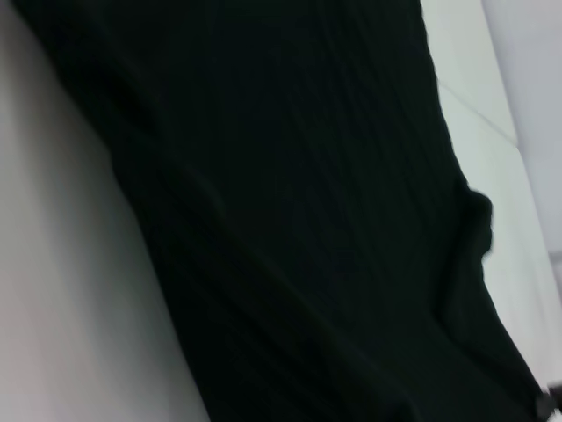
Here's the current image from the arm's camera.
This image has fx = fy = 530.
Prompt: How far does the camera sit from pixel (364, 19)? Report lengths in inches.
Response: 19.5 in, roughly.

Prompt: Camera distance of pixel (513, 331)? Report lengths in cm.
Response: It's 60.8 cm away.

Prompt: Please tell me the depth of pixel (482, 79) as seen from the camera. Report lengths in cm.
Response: It's 83.9 cm away.

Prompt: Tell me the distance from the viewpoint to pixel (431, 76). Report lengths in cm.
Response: That's 60.7 cm.

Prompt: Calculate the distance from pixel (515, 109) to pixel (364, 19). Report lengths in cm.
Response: I get 55.8 cm.

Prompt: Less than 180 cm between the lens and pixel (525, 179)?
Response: yep

